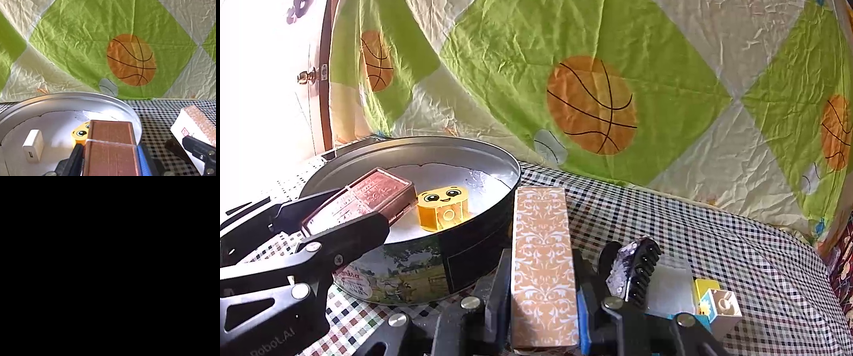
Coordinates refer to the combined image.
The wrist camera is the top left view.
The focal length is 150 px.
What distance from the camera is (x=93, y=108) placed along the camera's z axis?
35.0cm

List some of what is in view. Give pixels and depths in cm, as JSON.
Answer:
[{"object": "white charger", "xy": [33, 145], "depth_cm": 18.5}, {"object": "brown rectangular case", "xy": [112, 158], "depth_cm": 9.9}, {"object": "round cookie tin", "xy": [18, 112], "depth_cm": 28.0}]

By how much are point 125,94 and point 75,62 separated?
7.49 inches

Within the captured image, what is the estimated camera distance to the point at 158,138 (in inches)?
11.08

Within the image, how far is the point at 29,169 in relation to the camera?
0.18 meters

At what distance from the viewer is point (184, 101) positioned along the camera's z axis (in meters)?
0.49

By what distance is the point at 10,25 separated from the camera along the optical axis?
1.181ft

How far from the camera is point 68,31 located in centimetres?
38.2

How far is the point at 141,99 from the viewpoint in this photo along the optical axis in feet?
1.60

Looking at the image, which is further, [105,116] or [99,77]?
[99,77]

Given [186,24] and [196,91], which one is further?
[196,91]

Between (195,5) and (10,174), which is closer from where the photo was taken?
(10,174)

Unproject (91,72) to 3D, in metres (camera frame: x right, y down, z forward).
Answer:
(-0.049, -0.047, 0.443)

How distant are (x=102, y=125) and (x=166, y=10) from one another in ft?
1.37

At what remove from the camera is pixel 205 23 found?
1.314ft

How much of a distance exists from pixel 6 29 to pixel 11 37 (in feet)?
0.13

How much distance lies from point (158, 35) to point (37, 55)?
1.219 ft

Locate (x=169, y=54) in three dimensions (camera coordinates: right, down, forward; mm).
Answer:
(192, -111, 432)
